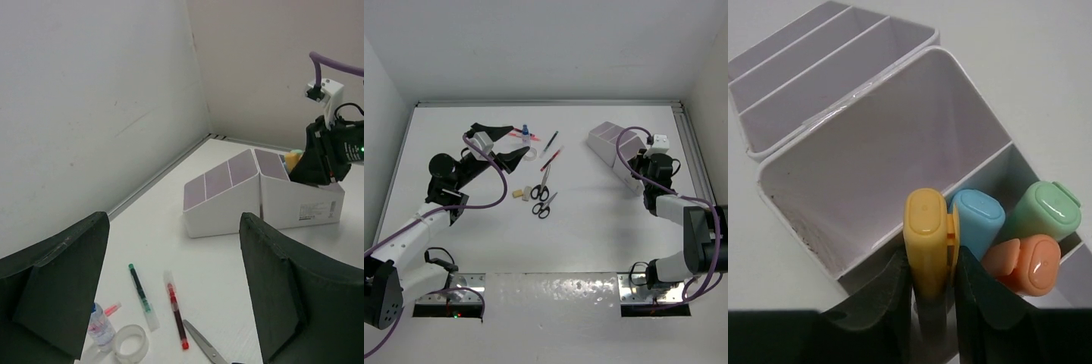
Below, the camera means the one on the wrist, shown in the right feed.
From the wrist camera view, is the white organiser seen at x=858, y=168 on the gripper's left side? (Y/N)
Y

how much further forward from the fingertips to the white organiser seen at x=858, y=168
approx. 3.9 centimeters

